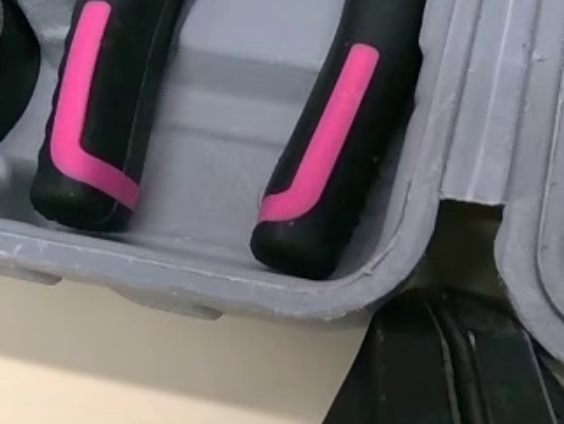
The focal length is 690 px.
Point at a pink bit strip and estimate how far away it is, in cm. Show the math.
Location: (286, 205)
Edge pixels: (279, 221), (377, 51)
Apparent size = sqrt((377 - 279)**2 + (221 - 51)**2) = 196 px
Physical size ~ 2.7 cm
Distance from the camera = focal length * physical size / apparent size = 690 * 2.7 / 196 = 9.5 cm
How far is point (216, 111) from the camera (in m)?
0.106
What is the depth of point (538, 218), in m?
0.084
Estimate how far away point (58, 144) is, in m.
0.095
